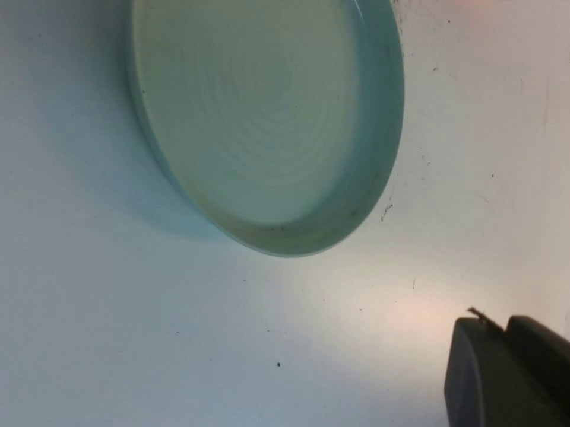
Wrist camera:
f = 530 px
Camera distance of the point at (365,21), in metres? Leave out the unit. 0.320
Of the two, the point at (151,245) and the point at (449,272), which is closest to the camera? point at (151,245)
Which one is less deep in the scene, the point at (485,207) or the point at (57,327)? point at (57,327)
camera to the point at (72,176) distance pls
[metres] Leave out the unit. 0.206
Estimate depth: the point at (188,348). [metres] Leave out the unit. 0.247
